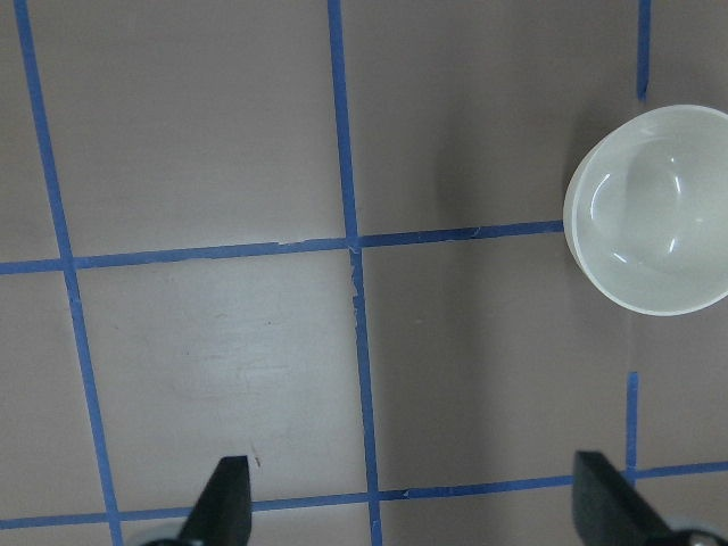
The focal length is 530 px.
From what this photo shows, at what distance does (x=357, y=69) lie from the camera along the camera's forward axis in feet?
1.377

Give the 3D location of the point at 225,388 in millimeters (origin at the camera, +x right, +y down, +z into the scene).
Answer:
(-126, 101, 469)

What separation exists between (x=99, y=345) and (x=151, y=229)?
0.114 meters

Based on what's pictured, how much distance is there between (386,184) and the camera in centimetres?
43.8

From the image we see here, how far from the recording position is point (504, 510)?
49.8cm

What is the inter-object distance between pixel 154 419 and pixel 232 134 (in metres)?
0.260

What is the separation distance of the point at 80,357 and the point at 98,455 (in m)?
0.094

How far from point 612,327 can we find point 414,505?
0.244 m

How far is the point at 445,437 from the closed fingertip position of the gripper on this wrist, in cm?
34.0

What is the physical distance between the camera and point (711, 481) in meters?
0.498

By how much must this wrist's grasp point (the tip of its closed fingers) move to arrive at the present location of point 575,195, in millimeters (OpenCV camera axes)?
(140, -116, 227)

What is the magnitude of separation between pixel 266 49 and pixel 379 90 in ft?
0.308

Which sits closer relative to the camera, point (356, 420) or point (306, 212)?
point (306, 212)

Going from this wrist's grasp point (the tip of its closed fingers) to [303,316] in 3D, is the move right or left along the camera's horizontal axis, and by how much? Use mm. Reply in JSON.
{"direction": "left", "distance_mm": 68}

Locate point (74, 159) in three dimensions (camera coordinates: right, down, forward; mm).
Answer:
(-238, -94, 429)

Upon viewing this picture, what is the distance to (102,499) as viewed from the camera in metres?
0.487

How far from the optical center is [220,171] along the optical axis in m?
0.433

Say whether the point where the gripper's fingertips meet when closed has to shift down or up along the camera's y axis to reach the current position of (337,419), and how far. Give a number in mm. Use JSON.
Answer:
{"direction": "down", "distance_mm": 73}

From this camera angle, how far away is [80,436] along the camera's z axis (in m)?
0.474

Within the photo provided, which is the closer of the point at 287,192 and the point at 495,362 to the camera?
the point at 287,192

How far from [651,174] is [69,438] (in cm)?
55.8

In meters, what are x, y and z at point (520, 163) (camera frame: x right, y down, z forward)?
(0.127, -0.093, 0.437)

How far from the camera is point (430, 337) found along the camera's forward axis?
46.4 centimetres

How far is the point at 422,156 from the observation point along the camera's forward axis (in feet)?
1.424

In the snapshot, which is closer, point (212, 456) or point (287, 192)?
point (287, 192)
